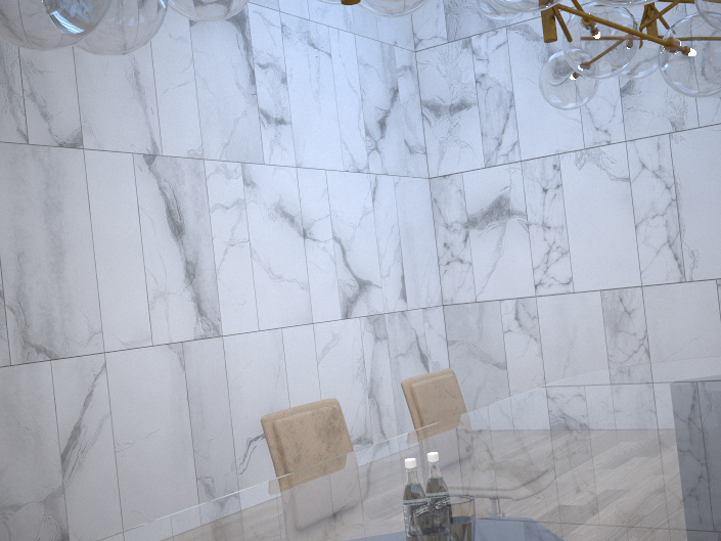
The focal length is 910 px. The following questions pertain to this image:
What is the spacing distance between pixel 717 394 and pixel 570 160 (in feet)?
14.5

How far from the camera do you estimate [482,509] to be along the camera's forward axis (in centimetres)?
234

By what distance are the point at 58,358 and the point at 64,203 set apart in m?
0.92

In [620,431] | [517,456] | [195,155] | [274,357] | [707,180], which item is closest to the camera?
[517,456]

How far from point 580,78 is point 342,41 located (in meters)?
4.15

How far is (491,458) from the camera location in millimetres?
3008

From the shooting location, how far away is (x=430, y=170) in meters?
8.86

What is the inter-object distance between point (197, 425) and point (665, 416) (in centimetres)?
356

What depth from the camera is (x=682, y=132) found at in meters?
7.39

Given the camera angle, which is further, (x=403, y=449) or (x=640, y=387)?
(x=640, y=387)

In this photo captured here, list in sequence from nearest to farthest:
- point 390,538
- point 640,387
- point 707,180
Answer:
point 390,538 < point 640,387 < point 707,180

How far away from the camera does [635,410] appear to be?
3.66m

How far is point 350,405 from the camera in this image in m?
7.49

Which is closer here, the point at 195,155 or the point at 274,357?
the point at 195,155

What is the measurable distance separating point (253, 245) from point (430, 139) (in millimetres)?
2779

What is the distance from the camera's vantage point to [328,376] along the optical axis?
24.0 feet

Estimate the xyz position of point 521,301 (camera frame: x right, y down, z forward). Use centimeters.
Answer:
(149, 28, 832)

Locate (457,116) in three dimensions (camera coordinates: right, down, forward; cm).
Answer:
(93, -148, 865)

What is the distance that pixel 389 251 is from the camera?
8.18m

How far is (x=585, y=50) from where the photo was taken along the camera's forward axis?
324 centimetres

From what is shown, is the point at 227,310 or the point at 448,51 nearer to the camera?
the point at 227,310

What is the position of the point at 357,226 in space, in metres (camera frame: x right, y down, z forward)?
(-0.02, -0.38, 7.83)

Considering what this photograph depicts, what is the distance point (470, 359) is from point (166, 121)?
12.8 ft
